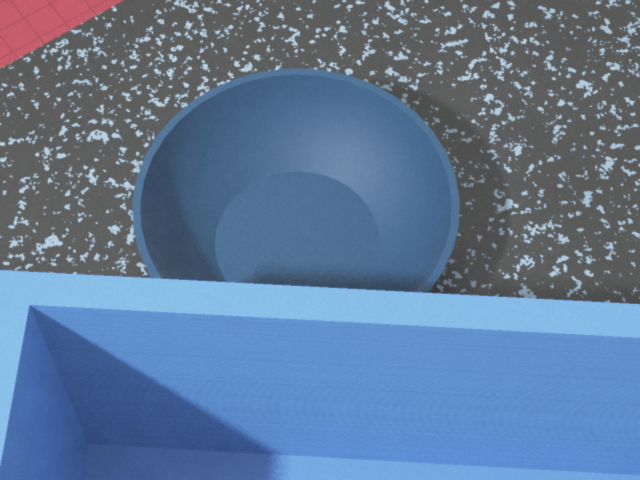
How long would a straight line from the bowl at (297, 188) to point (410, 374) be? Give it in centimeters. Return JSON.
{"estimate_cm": 14.6}

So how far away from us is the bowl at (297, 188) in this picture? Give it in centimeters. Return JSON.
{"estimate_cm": 55.6}

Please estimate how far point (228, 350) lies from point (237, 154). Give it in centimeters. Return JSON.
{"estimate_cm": 14.9}

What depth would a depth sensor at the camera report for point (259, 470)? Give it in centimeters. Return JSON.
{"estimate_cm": 50.0}

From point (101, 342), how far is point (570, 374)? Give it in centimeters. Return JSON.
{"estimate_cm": 14.6}

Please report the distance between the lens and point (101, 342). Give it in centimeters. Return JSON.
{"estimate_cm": 42.4}

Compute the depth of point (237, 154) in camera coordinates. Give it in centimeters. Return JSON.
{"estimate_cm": 55.5}

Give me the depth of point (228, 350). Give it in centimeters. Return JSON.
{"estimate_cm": 42.3}

